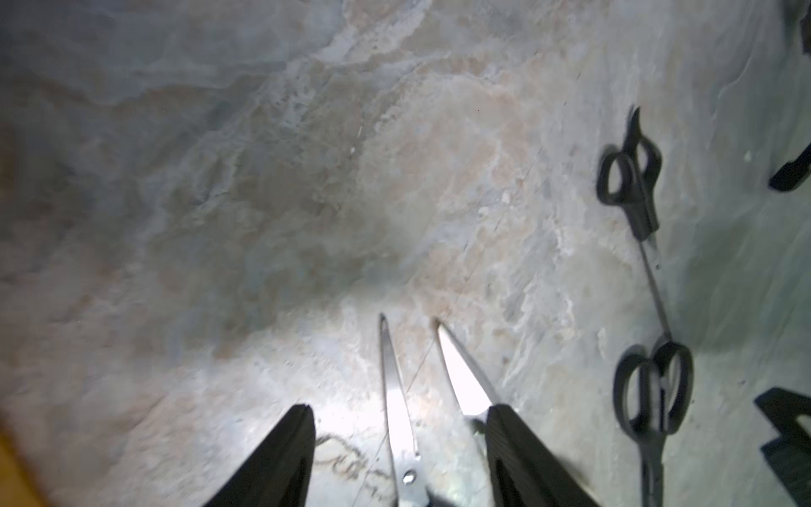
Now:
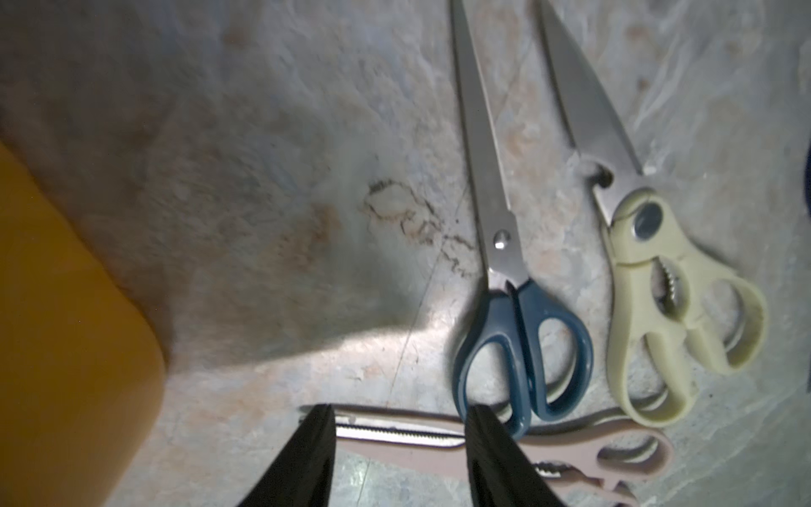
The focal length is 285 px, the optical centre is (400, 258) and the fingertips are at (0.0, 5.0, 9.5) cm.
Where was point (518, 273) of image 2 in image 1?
[421, 500]
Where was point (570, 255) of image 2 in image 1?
[462, 473]
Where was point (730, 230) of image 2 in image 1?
[572, 443]
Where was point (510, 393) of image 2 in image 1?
out of view
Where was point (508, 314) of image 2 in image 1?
out of view
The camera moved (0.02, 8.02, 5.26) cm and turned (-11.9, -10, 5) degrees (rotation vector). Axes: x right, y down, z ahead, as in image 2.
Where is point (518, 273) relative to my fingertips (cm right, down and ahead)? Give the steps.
Same point in image 1: (421, 500)
Lens distortion: small, but non-square pixels can throw off triangulation
Depth by eye: about 12.0 cm
Right of the camera = (x - centre x) * depth / focal length = (518 - 400) * 12.0 / 285 = 5.0 cm
Down from the camera = (y - centre y) * depth / focal length = (273 - 258) * 12.0 / 285 = 0.6 cm
Offset = (right, down, depth) - fingertips = (5.0, 0.6, 12.0) - (0.0, 5.0, 9.5) = (5.0, -4.4, 2.5) cm
Between the fingers? no
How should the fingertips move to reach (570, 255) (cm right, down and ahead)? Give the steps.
Same point in image 1: (462, 473)
Lens distortion: small, but non-square pixels can throw off triangulation
Depth by eye: about 12.8 cm
Right of the camera = (x - centre x) * depth / focal length = (570 - 400) * 12.8 / 285 = 7.6 cm
Down from the camera = (y - centre y) * depth / focal length = (255 - 258) * 12.8 / 285 = -0.1 cm
Offset = (right, down, depth) - fingertips = (7.6, -0.1, 12.8) - (0.0, 5.0, 9.5) = (7.6, -5.1, 3.3) cm
Between the fingers? no
